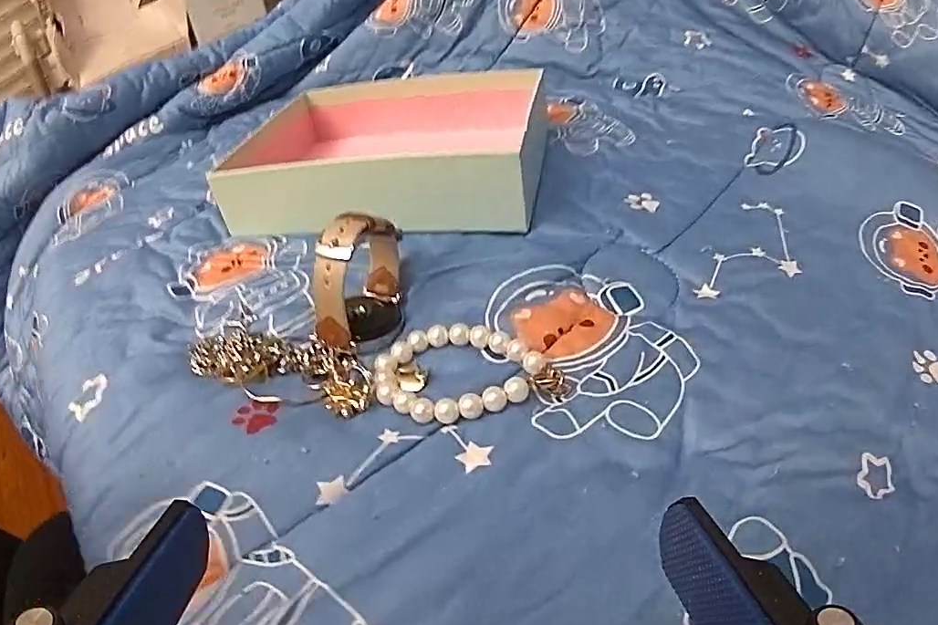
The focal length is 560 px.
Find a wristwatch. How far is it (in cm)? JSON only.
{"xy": [363, 317], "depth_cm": 26.3}
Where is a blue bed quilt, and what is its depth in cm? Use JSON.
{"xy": [839, 255], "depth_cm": 24.6}
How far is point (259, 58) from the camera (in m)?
0.52
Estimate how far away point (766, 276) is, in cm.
24.7
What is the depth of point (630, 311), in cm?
24.9
